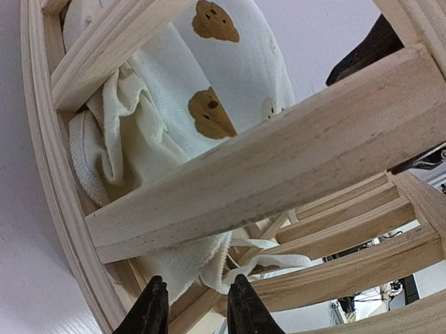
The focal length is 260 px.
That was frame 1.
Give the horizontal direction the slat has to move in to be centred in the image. Left.
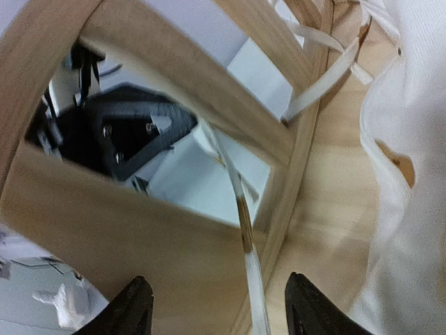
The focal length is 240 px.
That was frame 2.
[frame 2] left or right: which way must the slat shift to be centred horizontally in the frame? Right.
